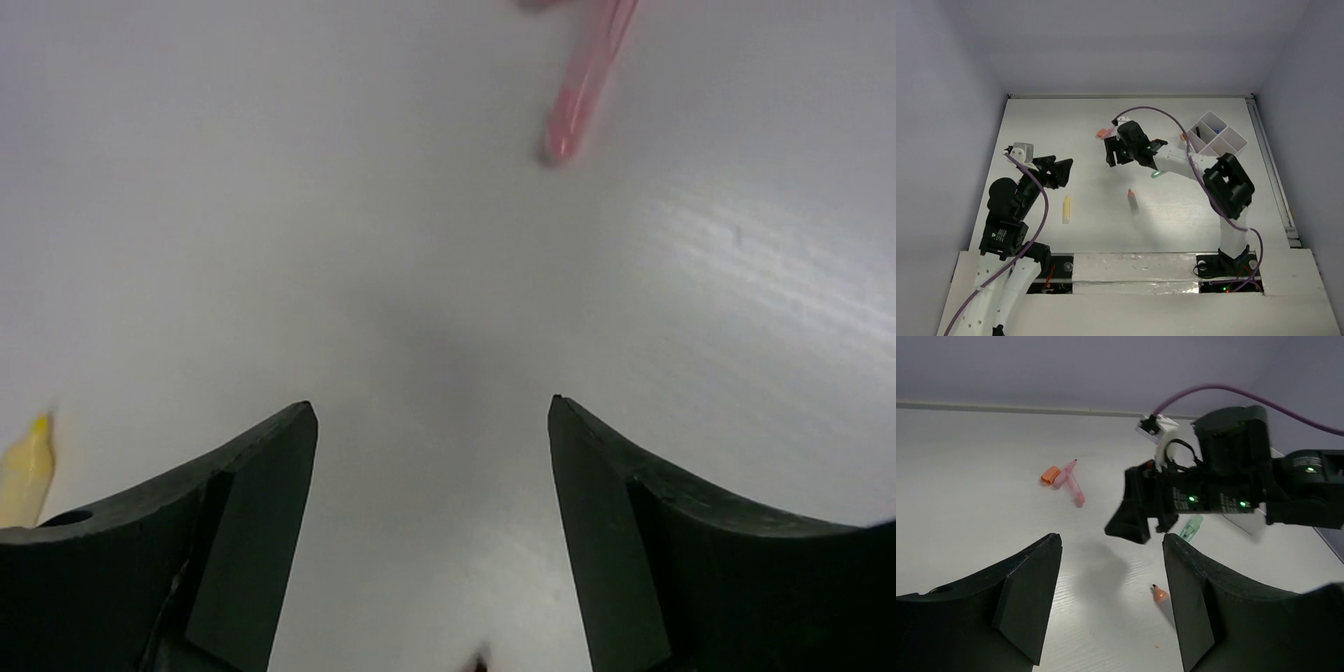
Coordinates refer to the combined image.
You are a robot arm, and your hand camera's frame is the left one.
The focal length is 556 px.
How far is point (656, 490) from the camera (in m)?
0.084
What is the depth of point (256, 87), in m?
0.232
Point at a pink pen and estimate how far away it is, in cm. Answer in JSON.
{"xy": [582, 85], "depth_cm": 20.2}
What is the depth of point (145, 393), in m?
0.253
